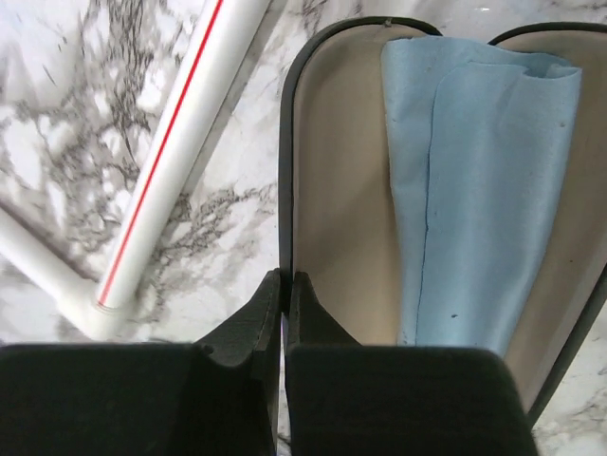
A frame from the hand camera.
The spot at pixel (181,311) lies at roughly 28.8 centimetres from the camera.
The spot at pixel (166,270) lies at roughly 27.7 centimetres from the camera.
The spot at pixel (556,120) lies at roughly 11.3 centimetres from the camera.
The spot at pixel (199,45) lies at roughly 16.7 centimetres from the camera.
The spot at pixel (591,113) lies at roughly 11.5 centimetres from the camera.
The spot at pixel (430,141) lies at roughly 13.0 centimetres from the camera.
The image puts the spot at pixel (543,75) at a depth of 11.2 centimetres.
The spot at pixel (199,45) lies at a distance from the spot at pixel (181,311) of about 19.5 centimetres.
